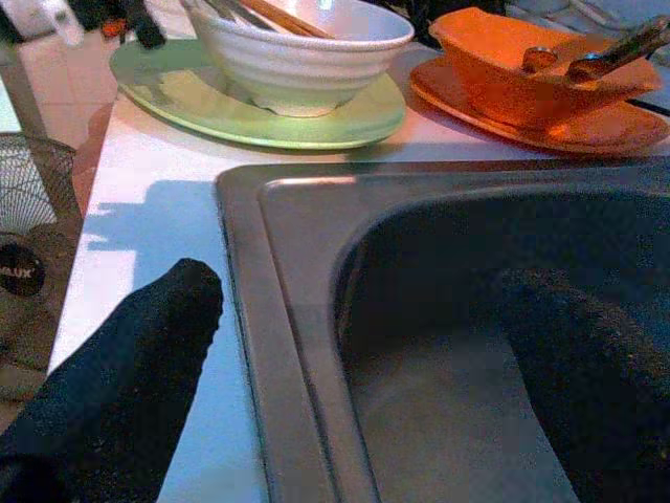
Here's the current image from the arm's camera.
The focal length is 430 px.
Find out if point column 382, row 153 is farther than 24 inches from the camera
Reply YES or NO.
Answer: NO
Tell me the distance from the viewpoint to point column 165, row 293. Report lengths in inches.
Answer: 3.1 inches
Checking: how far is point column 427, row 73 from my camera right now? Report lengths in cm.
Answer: 40.4 centimeters
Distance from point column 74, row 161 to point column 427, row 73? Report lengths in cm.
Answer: 43.8 centimeters
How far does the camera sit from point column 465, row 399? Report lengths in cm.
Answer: 34.8 centimeters
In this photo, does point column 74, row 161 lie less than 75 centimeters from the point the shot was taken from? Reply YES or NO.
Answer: YES
